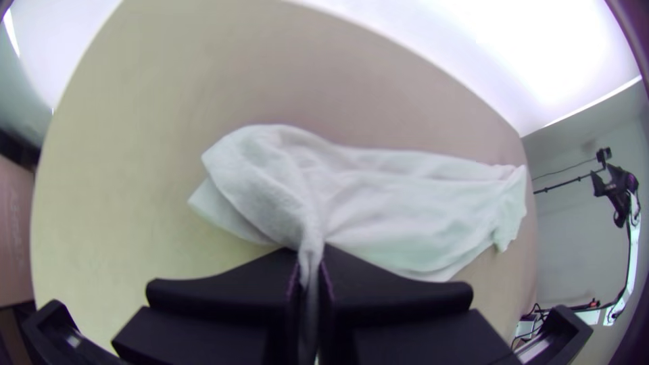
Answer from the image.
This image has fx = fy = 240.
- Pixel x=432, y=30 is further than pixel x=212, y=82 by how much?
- roughly 0.149 metres
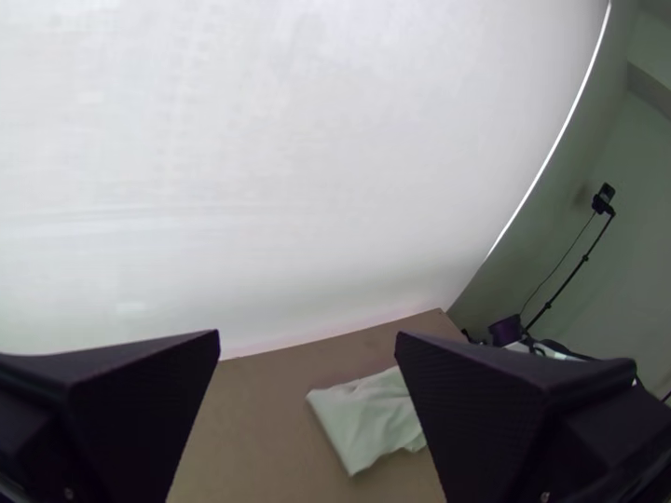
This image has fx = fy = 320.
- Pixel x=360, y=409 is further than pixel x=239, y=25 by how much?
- roughly 0.303 metres
